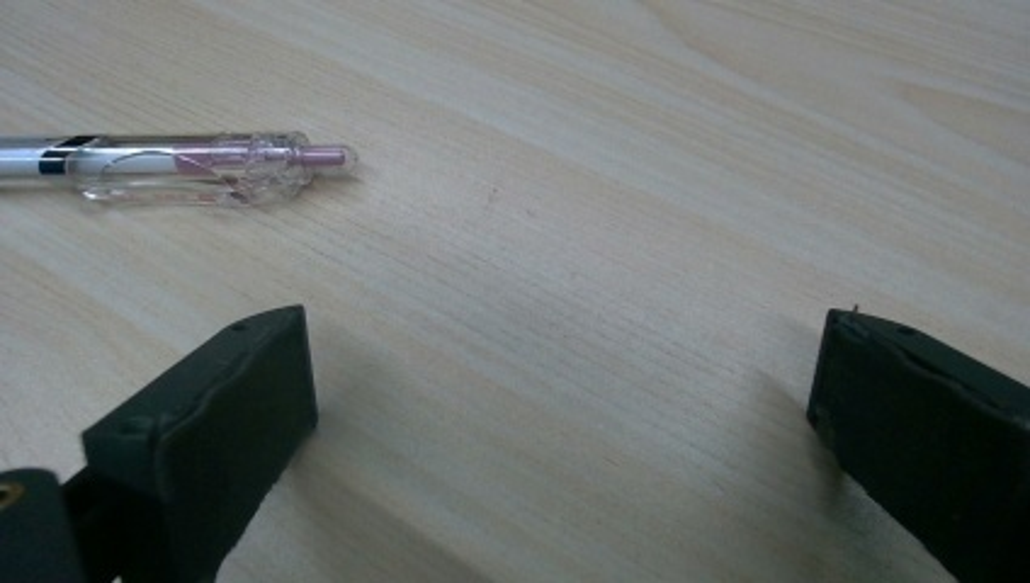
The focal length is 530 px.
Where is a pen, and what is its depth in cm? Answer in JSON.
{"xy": [171, 168], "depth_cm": 11.4}
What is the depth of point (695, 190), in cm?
12.2
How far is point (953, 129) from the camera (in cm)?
13.1
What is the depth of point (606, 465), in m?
0.093
